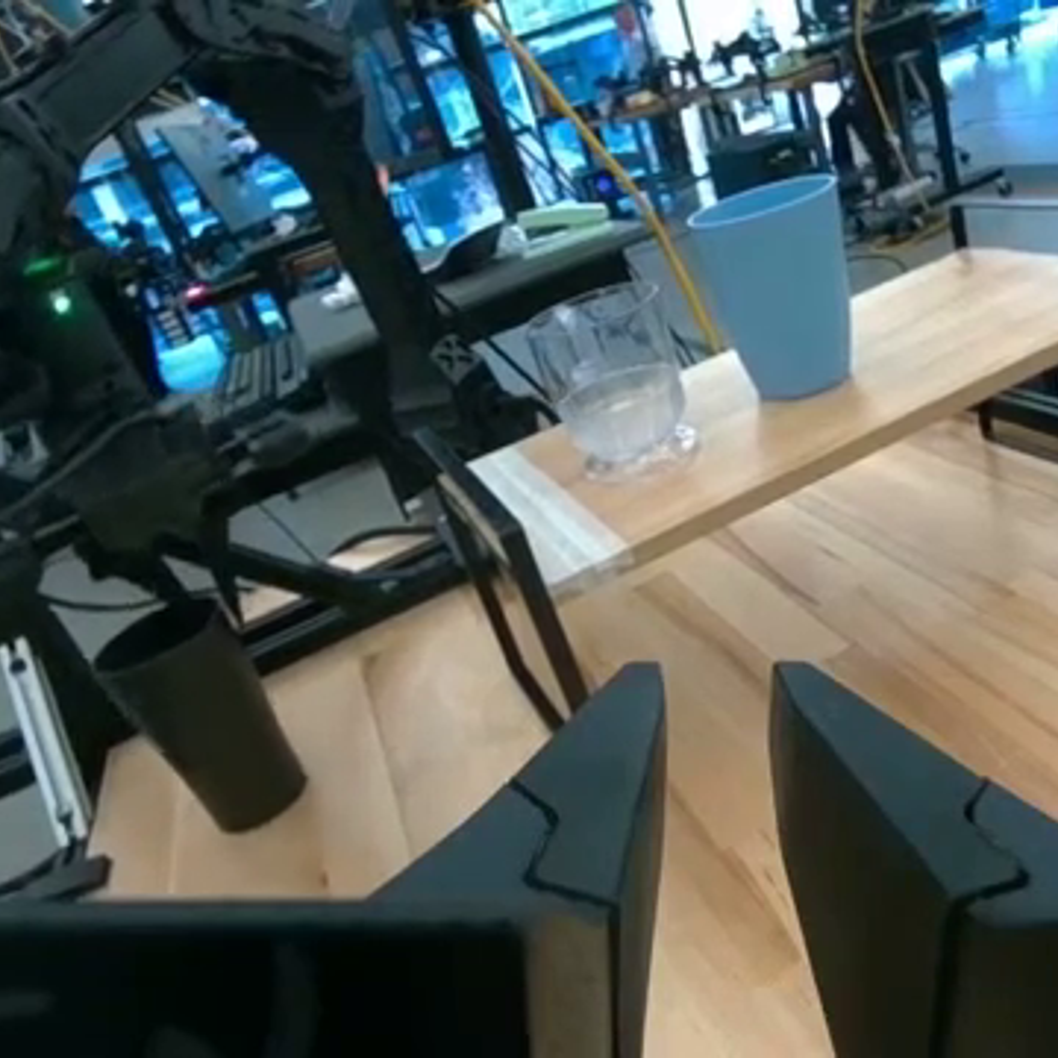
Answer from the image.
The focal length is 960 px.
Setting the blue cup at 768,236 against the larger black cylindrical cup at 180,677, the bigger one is the larger black cylindrical cup.
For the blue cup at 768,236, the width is 70 millimeters.
